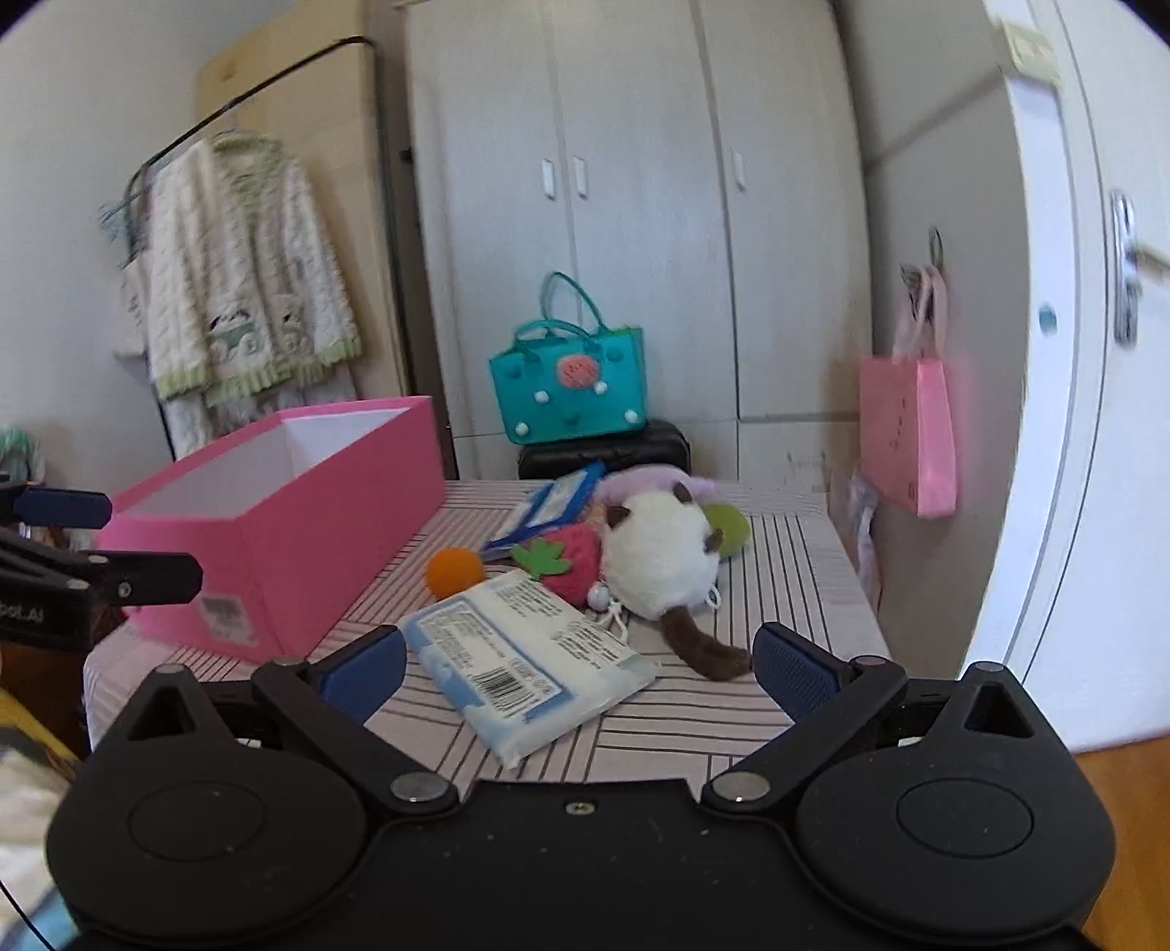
Which vertical rule-of-thirds line is the pink paper bag at pixel column 907, row 434 farther from: left or right?

left

After spinning the image half a turn, is the pink paper bag at pixel column 907, row 434 on the left-hand side?

yes

